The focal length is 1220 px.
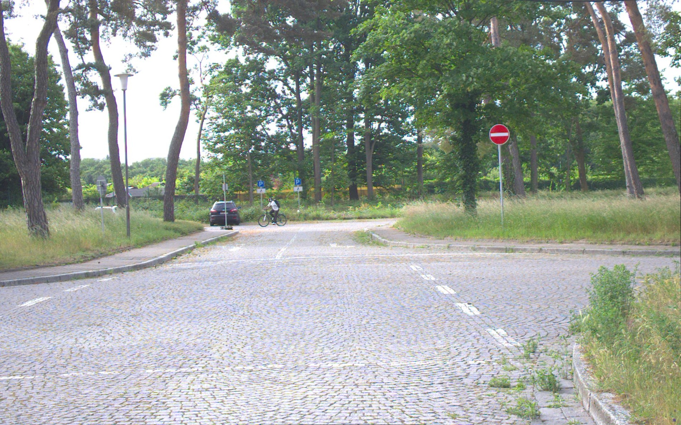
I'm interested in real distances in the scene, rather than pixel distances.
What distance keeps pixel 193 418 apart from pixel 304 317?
6563 mm

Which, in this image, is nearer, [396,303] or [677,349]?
[677,349]

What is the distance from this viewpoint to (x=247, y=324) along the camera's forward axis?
14157 mm

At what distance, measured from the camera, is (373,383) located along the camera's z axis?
9658mm

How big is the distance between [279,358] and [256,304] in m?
5.51

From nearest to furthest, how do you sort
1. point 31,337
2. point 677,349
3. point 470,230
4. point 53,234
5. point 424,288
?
point 677,349, point 31,337, point 424,288, point 53,234, point 470,230

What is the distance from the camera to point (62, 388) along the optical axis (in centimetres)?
988

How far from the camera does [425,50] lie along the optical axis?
3974cm

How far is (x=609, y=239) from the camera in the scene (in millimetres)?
31099

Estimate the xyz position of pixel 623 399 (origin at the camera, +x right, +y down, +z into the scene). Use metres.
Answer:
(1.87, 1.25, 7.99)

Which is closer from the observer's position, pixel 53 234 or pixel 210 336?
pixel 210 336

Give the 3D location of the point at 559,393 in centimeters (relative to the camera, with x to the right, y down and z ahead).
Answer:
(165, 137, 905)

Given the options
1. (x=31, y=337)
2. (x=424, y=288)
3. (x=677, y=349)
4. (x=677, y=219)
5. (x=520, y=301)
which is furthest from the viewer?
(x=677, y=219)

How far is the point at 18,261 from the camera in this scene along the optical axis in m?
27.9

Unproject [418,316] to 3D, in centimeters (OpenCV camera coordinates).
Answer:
(97, 130, 1473)

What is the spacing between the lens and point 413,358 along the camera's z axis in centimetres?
1104

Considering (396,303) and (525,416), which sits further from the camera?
(396,303)

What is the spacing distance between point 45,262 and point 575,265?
12.1 meters

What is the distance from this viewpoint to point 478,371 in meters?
10.2

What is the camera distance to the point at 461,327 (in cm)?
1341

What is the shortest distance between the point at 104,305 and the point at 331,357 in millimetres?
7002

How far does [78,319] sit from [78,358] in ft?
13.1

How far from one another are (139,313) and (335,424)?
8.48 metres
